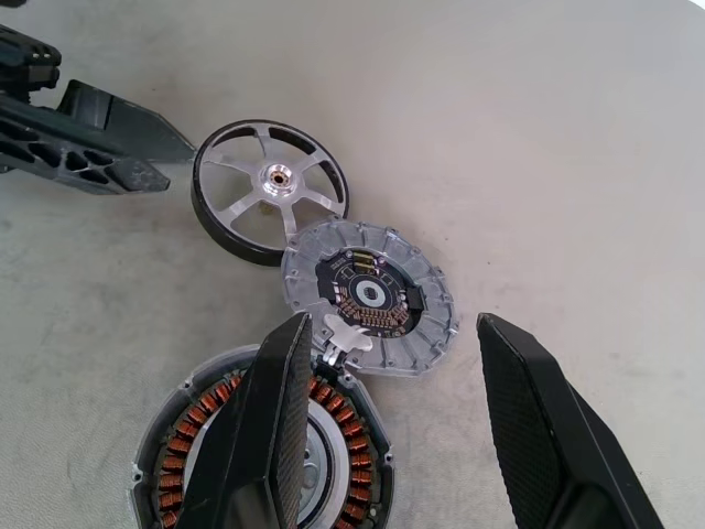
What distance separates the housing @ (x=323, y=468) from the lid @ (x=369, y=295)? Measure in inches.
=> Estimated: 3.1 in.
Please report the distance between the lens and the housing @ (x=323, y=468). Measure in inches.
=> Roughly 6.1 in from the viewpoint.
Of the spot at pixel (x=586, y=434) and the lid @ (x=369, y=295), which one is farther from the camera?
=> The lid @ (x=369, y=295), it's more distant.
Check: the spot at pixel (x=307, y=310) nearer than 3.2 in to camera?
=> no
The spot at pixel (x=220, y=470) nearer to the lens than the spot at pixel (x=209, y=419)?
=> yes
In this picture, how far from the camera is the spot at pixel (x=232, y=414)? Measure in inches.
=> 2.8 in, roughly.
